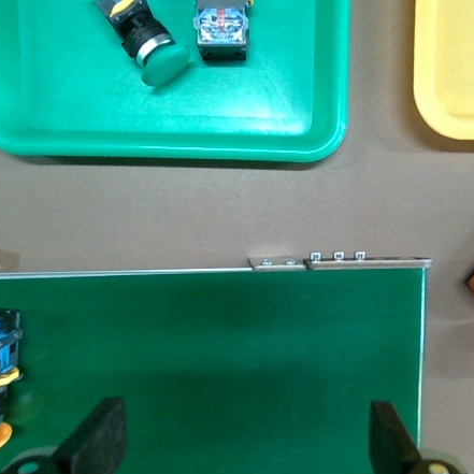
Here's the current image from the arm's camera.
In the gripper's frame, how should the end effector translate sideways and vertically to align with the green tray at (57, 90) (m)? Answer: 0.149 left, then 0.166 up
